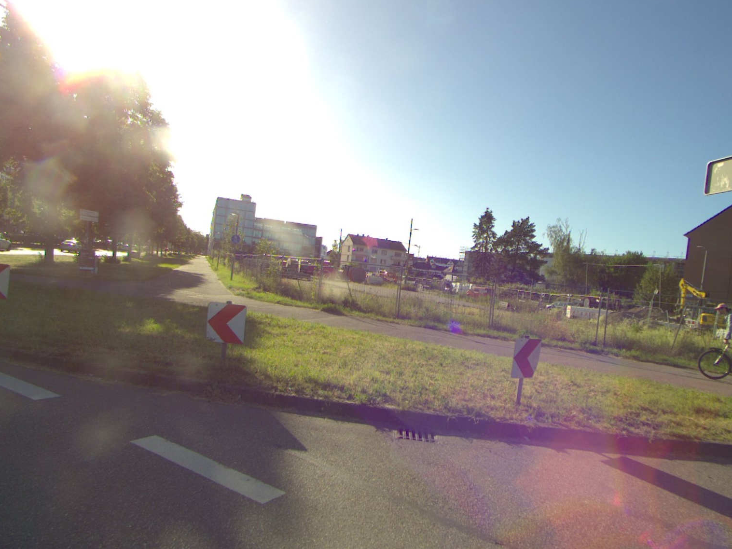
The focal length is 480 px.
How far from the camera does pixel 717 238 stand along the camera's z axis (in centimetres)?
4673

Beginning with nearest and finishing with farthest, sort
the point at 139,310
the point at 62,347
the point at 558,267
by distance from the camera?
the point at 62,347, the point at 139,310, the point at 558,267

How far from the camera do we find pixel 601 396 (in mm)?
7304

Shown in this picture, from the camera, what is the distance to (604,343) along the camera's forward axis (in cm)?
1501

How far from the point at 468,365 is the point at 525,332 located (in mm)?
6744

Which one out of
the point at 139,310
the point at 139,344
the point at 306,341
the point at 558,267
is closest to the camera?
the point at 139,344

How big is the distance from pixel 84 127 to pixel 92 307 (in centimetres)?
1439

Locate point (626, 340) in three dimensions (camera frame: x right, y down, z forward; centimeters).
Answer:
(842, 204, 1488)

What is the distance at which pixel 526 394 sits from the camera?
661 cm

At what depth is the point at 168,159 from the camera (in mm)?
25108

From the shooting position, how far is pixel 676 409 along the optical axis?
6.85 m

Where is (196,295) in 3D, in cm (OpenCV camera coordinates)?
(-693, 83, 1995)

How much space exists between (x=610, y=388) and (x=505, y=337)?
23.8ft

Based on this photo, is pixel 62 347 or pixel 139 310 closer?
pixel 62 347

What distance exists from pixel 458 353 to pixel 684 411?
15.2 feet

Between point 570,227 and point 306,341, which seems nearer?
point 306,341

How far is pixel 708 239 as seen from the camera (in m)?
47.3

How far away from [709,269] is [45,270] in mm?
55627

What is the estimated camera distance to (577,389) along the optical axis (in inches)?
302

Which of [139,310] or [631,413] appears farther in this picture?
[139,310]

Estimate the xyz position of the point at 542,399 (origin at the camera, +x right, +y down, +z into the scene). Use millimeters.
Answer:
(2468, 1685, 6491)

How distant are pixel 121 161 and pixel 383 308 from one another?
588 inches

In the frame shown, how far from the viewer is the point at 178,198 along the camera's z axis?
4649 cm
